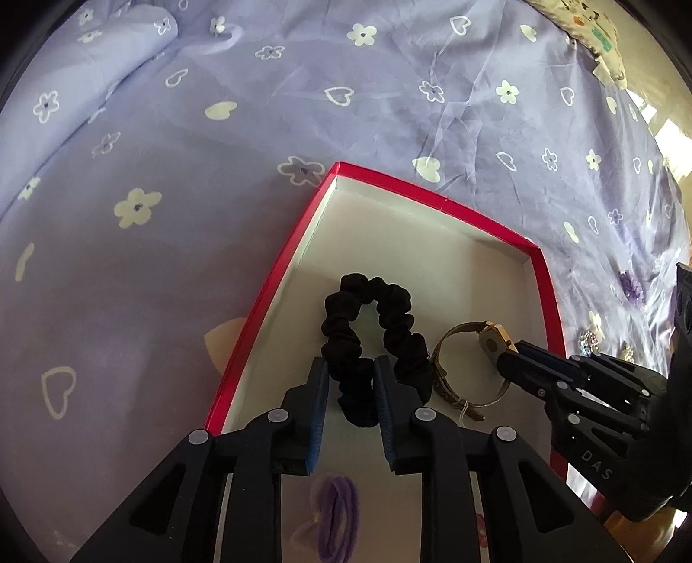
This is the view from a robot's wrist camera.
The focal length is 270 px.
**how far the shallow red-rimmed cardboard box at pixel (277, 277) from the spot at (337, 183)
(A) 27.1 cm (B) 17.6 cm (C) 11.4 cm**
C

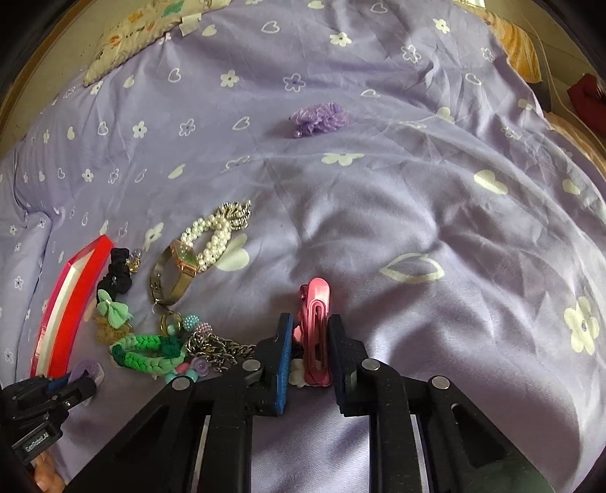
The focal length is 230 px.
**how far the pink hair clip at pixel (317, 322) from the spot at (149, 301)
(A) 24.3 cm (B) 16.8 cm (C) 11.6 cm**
B

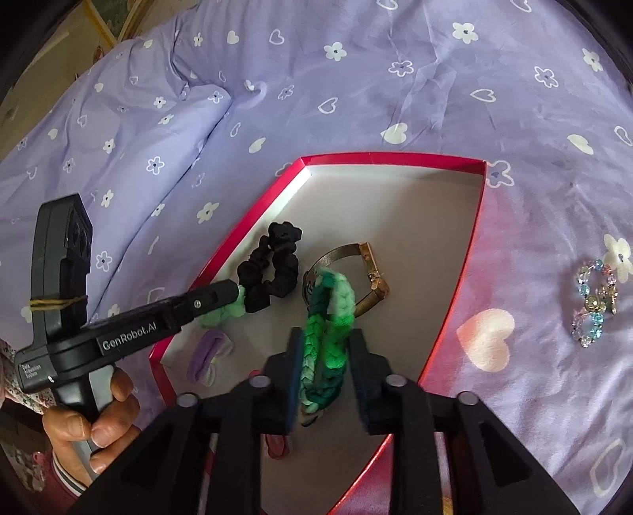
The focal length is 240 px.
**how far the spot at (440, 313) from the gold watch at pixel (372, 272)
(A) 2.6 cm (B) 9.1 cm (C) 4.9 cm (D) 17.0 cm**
C

